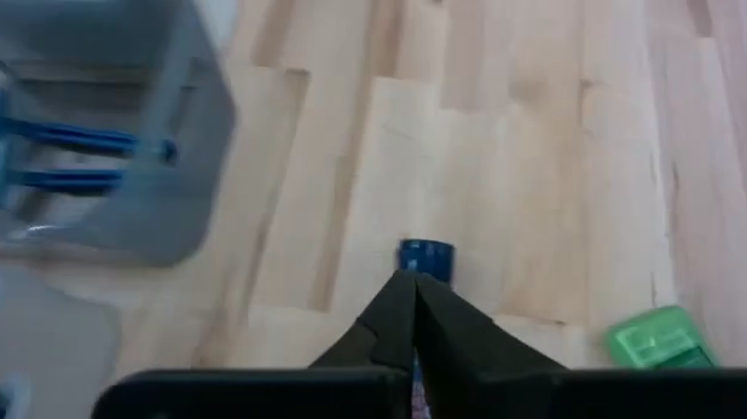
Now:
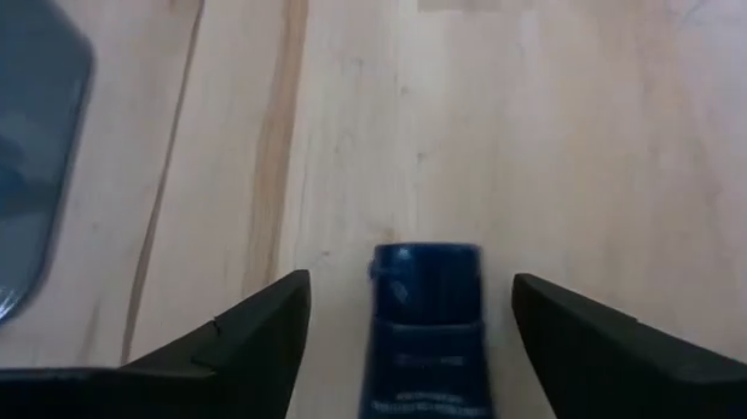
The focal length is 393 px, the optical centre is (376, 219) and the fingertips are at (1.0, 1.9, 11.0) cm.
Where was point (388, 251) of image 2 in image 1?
[407, 244]
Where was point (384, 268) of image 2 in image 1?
[404, 250]
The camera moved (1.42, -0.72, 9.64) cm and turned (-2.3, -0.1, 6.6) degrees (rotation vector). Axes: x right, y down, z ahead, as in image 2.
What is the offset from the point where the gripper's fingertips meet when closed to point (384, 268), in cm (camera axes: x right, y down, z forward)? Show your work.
Match in image 1: (404, 250)
Lens distortion: small
Corrected for the turn = (404, 250) rotated by (2.3, 0.1, -6.6) degrees = (407, 231)
Shift in y = 231 − 268 = -37 px
Pixels from centre = 231 − 219 = 12 px
Depth = (focal length × move down − pixels from centre × move ahead) ÷ shift = (393 × (-0.72) − 12 × 9.64) ÷ (-37) = (-282.96 − 115.68) ÷ (-37) = -398.64 ÷ (-37) = 10.8 cm
Right of the camera = (x − centre x) × depth ÷ focal length = (384 − 376) × 10.8 ÷ 393 = 0.2 cm
Down from the camera = (y − centre y) × depth ÷ focal length = (268 − 219) × 10.8 ÷ 393 = 1.3 cm
Offset = (right, down, depth) − fingertips = (0.2, 1.3, 10.8) − (1.0, 1.9, 11.0) = (-0.8, -0.6, -0.2) cm
Between the fingers? yes
